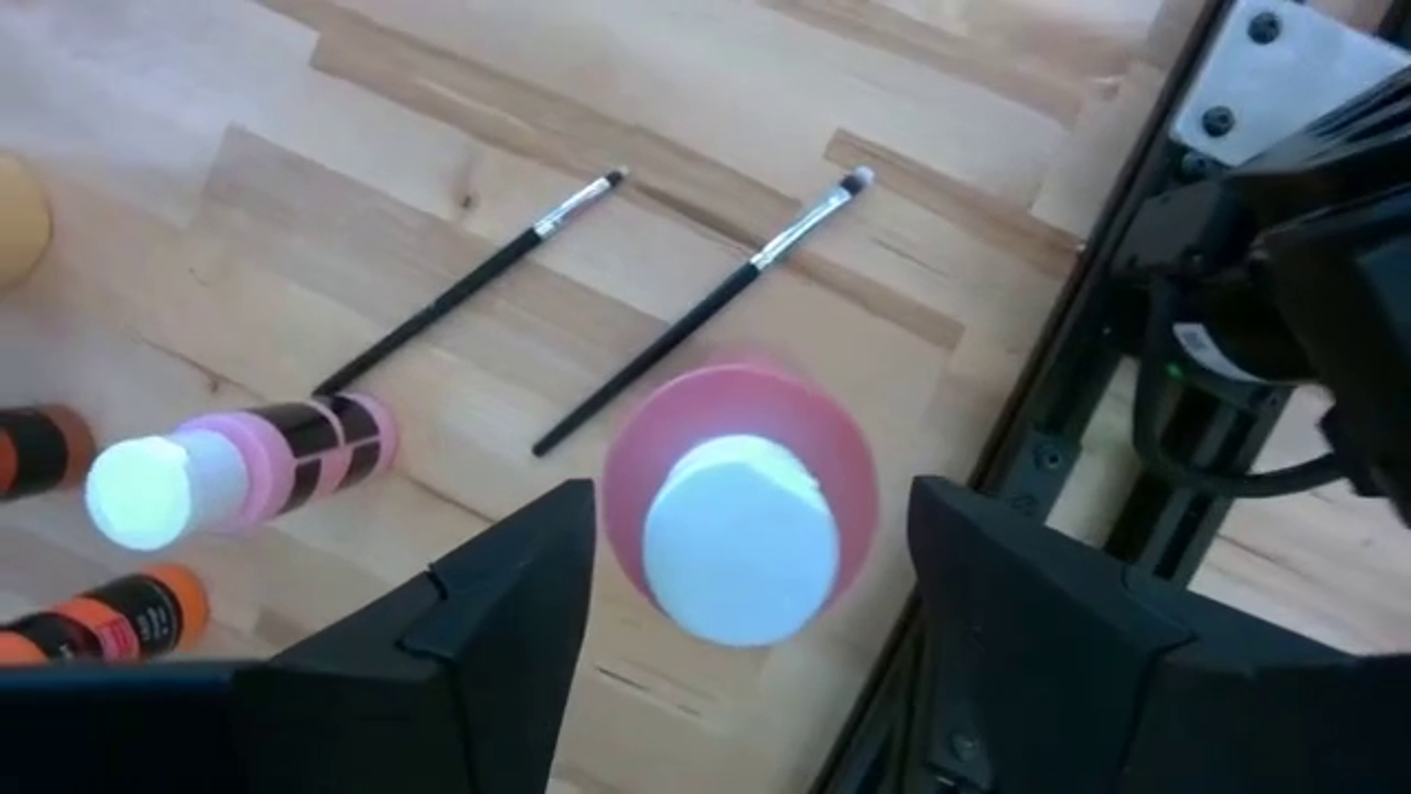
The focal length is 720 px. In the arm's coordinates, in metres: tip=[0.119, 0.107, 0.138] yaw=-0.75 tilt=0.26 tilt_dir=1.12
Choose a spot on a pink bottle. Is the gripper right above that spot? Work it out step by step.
Pink bottle: at (728, 442)
Where the gripper would land: (770, 513)
Error right in the picture ≈ -0.006 m
Error up in the picture ≈ 0.011 m
Picture right, in the arm's axes = (cos(yaw), sin(yaw)) = (cos(-0.75), sin(-0.75)) = (0.732, -0.682)
Picture up, in the arm's axes = (-sin(yaw), cos(yaw)) = (0.682, 0.732)
Move = error right · picture right + error up · picture up = -0.006 · (0.732, -0.682) + 0.011 · (0.682, 0.732) = (0.003, 0.012) m
Target = tip + move = (0.119, 0.107) + (0.003, 0.012) = (0.122, 0.119) m
Distance to move = √(0.003² + 0.012²) = 0.012 m
Lined up (within 0.02 m)? 0.012 < 0.02, so yes
